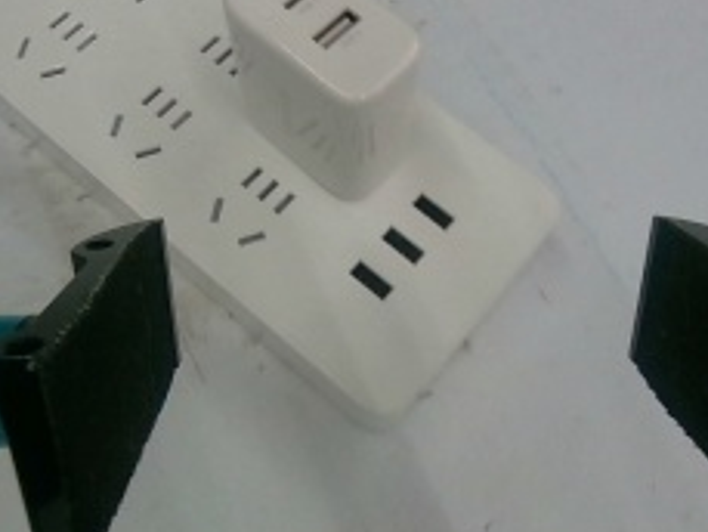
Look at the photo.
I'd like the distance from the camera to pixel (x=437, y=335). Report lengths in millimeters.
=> Looks like 184 mm.
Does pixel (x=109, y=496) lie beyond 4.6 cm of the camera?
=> Yes.
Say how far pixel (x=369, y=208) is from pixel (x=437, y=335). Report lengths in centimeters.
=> About 4.2 cm, straight-line.
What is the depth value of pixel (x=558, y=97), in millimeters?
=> I'd say 247 mm.
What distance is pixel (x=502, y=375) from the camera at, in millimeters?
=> I'd say 210 mm.
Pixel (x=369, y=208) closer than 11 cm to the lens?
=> No.
